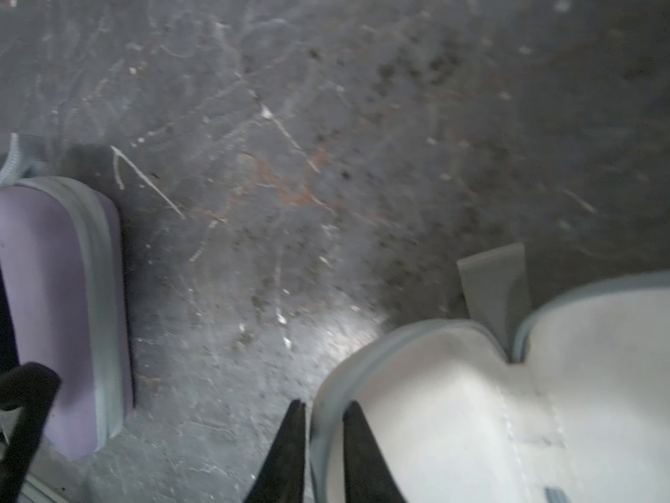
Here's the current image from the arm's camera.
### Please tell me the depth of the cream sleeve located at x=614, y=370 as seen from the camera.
About 0.097 meters.

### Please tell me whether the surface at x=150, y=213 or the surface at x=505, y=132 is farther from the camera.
The surface at x=150, y=213 lies farther out.

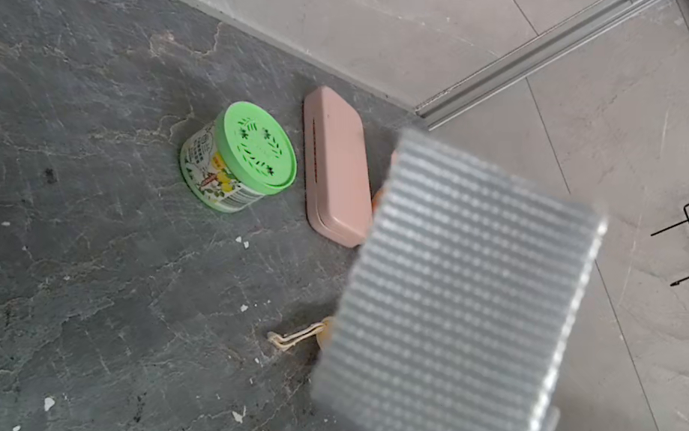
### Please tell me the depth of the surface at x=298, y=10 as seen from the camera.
About 0.587 meters.

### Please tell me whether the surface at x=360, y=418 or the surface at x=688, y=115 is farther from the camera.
The surface at x=688, y=115 lies farther out.

